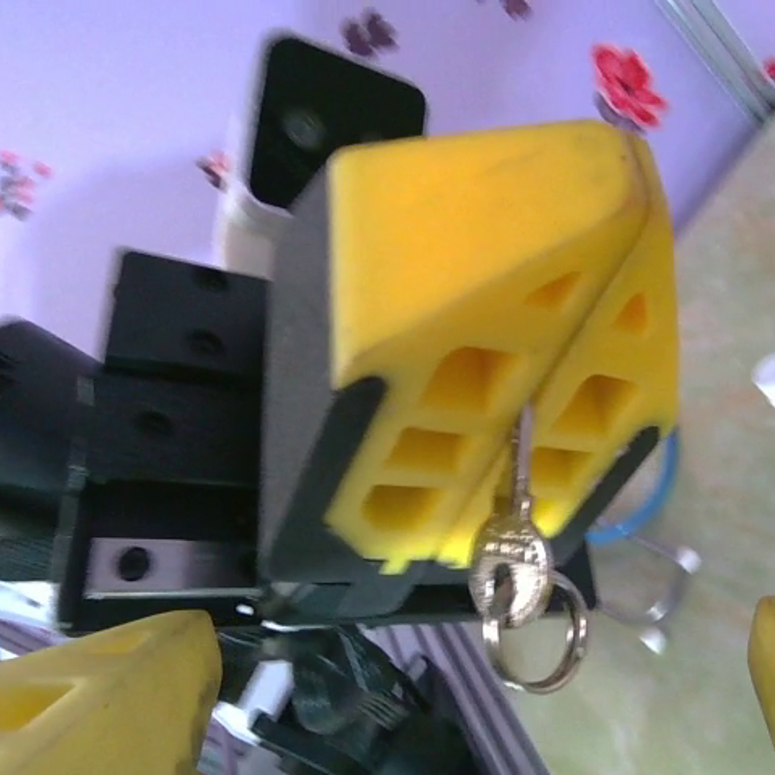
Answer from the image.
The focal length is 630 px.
Operator: Before approaching the key, how far must I move horizontally and vertically to be lined up?
a: 0 centimetres right, then 2 centimetres up
b: 0 centimetres right, then 2 centimetres down
Robot: a
